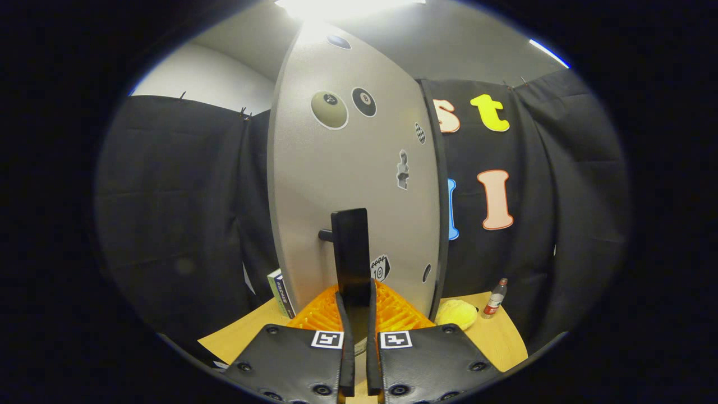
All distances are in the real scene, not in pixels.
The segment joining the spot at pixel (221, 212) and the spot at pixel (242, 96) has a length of 110.6 cm.
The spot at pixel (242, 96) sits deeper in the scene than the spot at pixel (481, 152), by 29.8 cm.
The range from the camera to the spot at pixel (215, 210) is 68.2 cm.
